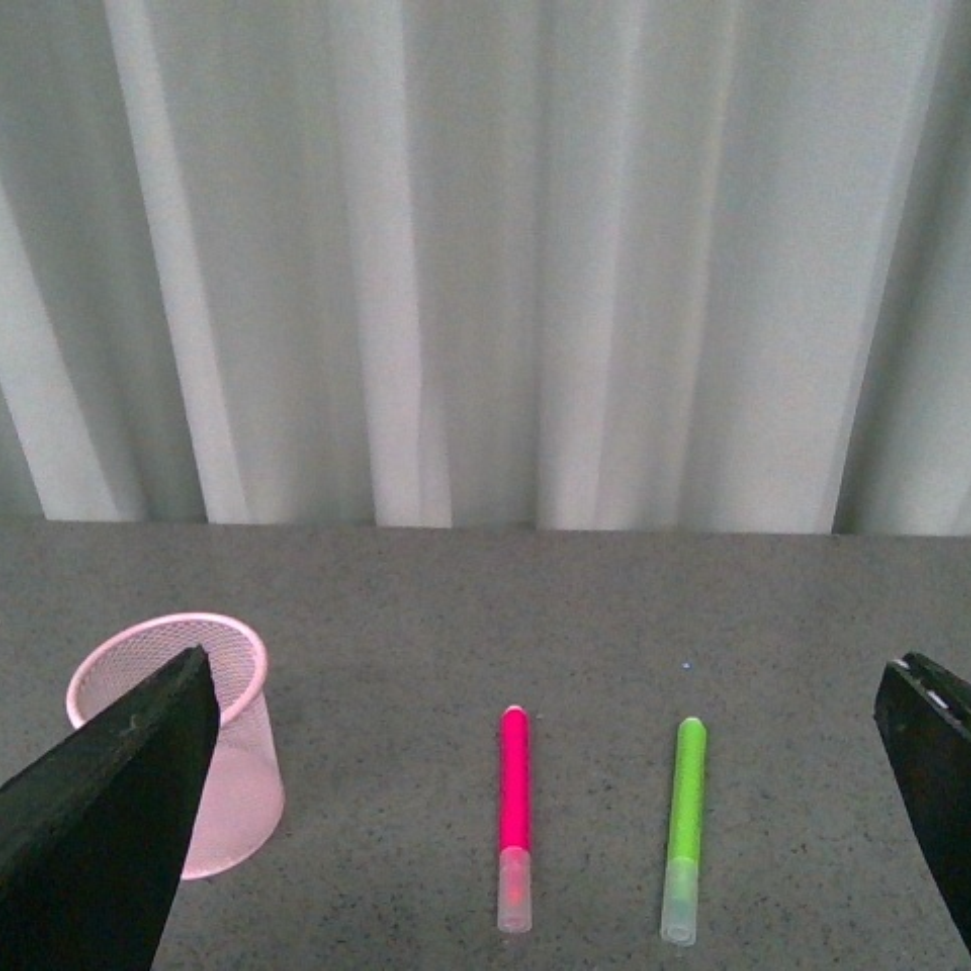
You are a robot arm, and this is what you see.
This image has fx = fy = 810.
If a person described the green marker located at [690, 757] as being to the left of the pink pen located at [514, 727] here, did they make an error?
yes
For the green marker located at [690, 757] to have a smaller x coordinate than the pink pen located at [514, 727], which way must the x-axis increase across the image: right or left?
left
